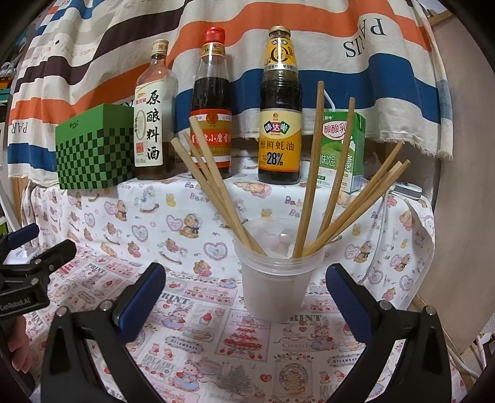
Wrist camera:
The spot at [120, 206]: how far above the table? roughly 10.7cm
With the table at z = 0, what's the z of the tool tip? roughly 11.2cm
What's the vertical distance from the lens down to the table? roughly 18.5cm
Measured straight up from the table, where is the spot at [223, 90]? roughly 27.8cm
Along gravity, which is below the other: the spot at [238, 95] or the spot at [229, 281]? the spot at [229, 281]
